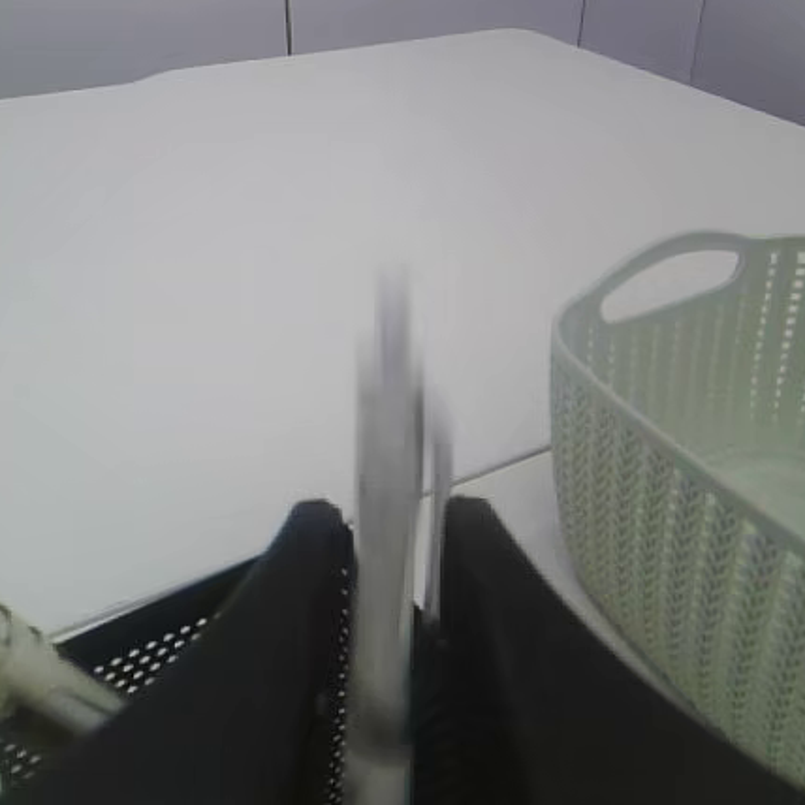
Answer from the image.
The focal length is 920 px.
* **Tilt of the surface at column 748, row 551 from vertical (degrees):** 2°
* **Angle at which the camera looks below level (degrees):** 35°
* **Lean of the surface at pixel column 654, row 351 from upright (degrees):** 7°
